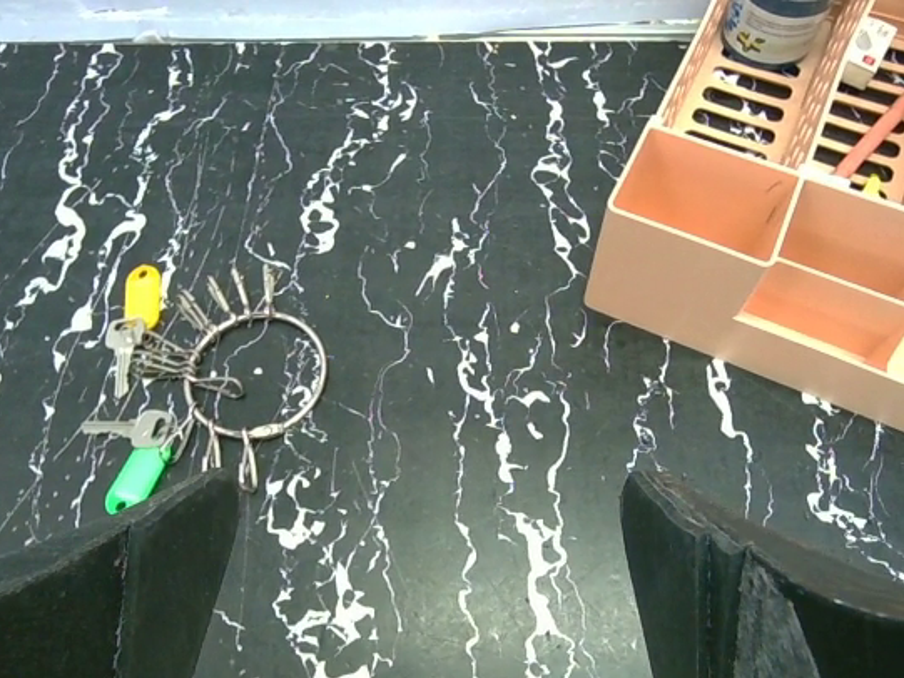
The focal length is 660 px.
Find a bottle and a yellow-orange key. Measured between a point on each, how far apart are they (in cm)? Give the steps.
Bottle: at (766, 32), depth ≈ 45.3 cm
Yellow-orange key: at (146, 283), depth ≈ 41.1 cm
Offset in the image plane ≈ 45.0 cm
Depth offset = 45.3 - 41.1 = 4.2 cm
Distance = √(offset in the image plane² + depth offset²) = √(45.0² + 4.2²) = 45.2 cm
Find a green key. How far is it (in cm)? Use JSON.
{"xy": [141, 471], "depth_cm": 35.9}
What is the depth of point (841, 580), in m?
0.080
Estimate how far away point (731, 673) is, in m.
0.093
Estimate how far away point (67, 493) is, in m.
0.359
